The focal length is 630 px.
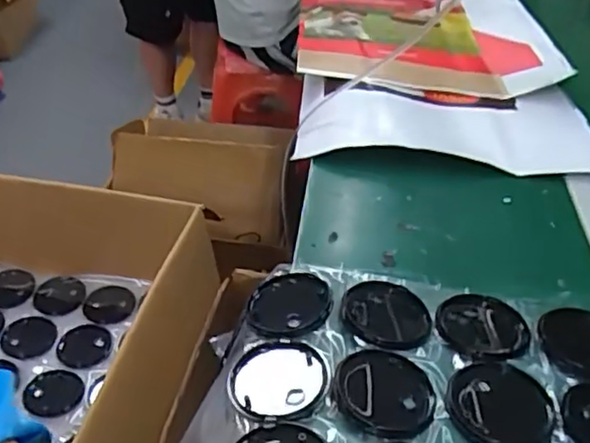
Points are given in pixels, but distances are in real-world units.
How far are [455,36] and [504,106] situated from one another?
0.26m

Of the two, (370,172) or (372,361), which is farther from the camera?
(370,172)

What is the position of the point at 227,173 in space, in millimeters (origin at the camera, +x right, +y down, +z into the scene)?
(-131, -92, 1231)

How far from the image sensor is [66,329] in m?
0.92

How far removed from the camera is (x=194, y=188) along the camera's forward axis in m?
1.24

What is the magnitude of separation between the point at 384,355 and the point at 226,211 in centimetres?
76.4

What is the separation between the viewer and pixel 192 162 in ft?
4.05

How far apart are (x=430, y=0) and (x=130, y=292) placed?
78.5 cm

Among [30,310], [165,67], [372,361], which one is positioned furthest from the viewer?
[165,67]

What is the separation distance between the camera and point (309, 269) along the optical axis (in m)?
0.59

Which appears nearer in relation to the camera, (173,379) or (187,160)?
(173,379)

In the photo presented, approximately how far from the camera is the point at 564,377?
0.52 meters

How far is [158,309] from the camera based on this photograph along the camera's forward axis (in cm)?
100.1

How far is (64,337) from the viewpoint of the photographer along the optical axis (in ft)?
2.98

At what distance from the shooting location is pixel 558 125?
0.87 meters

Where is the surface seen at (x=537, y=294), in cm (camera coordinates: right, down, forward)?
(22.1, 6.7, 58.8)

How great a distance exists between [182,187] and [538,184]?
27.56 inches

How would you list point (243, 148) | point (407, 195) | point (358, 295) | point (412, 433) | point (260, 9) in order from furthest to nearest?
point (260, 9)
point (243, 148)
point (407, 195)
point (358, 295)
point (412, 433)

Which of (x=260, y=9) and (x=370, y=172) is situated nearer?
(x=370, y=172)

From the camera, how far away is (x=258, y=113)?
7.680 feet

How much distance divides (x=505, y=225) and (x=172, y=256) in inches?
19.86

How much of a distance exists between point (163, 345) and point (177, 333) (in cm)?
3.0

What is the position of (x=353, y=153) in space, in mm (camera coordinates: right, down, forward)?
(69, -80, 764)
